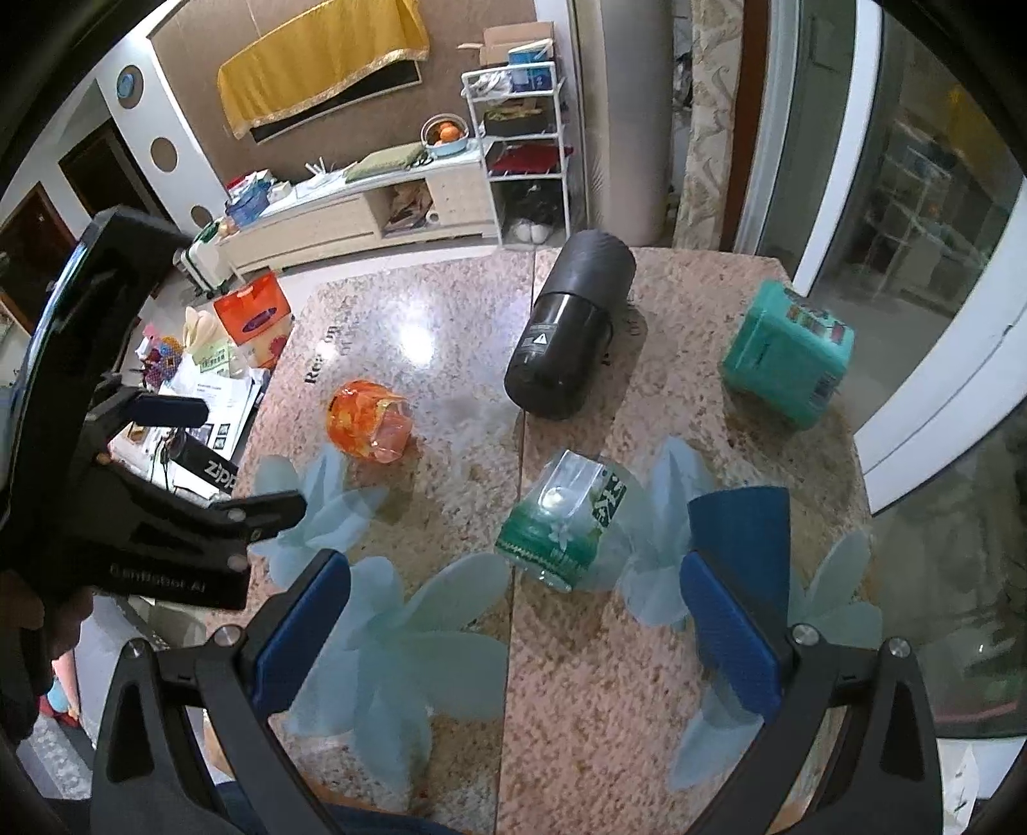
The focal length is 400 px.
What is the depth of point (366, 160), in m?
1.40
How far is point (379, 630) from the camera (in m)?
0.27
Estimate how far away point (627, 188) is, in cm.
125.7
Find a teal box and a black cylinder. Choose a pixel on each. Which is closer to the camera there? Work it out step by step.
Teal box: at (789, 352), depth ≈ 23.4 cm
Black cylinder: at (569, 331), depth ≈ 28.9 cm
Comparison: 23.4 < 28.9
Closer: teal box
